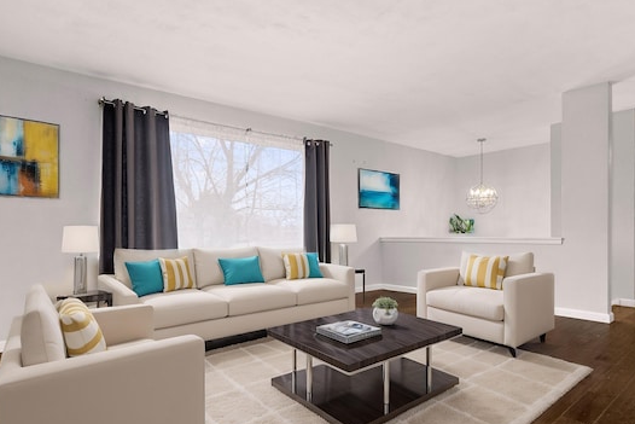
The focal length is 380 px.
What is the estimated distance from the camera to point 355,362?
1.97m

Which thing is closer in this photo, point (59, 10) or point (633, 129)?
point (59, 10)

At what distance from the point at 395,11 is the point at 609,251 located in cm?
347

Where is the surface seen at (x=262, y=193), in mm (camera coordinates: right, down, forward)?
(-726, -239, 5089)

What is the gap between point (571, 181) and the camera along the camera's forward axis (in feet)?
14.3

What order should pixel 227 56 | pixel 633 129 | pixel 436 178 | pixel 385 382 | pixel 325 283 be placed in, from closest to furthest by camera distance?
pixel 385 382 < pixel 227 56 < pixel 325 283 < pixel 633 129 < pixel 436 178

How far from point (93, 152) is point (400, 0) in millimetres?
3178

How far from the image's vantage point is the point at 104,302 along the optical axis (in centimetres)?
353

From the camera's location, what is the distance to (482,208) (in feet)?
25.9

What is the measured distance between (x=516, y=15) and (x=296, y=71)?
6.40 ft

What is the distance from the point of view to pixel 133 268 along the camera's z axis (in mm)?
3436

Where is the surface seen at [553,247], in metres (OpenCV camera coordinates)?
(2.80, 0.42, 4.52)

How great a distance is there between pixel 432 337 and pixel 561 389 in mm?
943

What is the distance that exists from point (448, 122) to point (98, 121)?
455 cm

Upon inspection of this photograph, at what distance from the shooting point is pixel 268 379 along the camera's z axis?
2667mm

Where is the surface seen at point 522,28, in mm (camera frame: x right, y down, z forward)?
(1562, -1399, 2921)

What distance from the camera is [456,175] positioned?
8.40 metres

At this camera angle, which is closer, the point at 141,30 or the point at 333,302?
the point at 141,30

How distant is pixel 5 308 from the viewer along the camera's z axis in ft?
11.1

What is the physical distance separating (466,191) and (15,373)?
8205mm

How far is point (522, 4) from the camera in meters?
2.60

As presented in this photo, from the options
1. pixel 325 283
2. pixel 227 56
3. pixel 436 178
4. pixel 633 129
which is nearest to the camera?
pixel 227 56

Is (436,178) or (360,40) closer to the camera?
(360,40)
